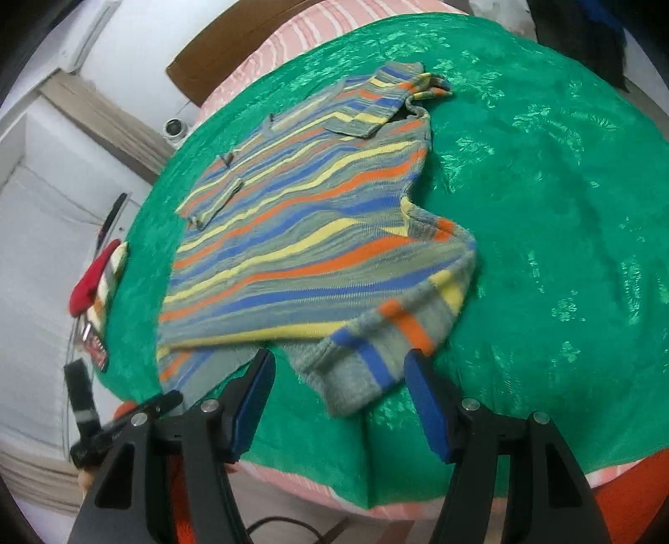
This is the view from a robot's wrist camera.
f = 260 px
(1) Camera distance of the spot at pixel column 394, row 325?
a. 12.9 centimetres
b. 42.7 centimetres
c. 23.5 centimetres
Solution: a. 12.9 centimetres
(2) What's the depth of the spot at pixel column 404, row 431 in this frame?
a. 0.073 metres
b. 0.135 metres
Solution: b. 0.135 metres
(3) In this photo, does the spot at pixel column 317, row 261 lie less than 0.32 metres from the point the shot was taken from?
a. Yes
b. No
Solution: a. Yes
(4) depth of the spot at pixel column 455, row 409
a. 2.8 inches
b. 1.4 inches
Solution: a. 2.8 inches
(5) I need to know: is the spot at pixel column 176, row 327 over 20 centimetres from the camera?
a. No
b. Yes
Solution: b. Yes
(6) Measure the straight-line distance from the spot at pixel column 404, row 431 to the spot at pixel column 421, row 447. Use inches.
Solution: 0.6 inches
